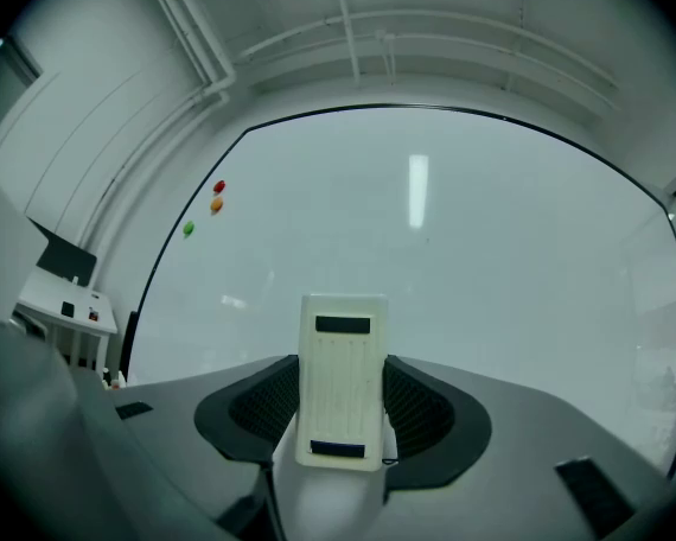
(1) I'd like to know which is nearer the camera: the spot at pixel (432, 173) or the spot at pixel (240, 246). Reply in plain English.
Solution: The spot at pixel (432, 173) is closest.
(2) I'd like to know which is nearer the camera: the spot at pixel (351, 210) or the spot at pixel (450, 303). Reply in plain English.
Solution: The spot at pixel (450, 303) is closest.
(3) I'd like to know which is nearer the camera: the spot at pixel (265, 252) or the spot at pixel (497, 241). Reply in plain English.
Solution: The spot at pixel (497, 241) is closest.
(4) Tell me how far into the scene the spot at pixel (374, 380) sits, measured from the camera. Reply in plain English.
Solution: The spot at pixel (374, 380) sits about 8.8 centimetres away.
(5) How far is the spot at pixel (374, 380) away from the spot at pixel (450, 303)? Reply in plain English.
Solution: Roughly 9.2 centimetres in a straight line.
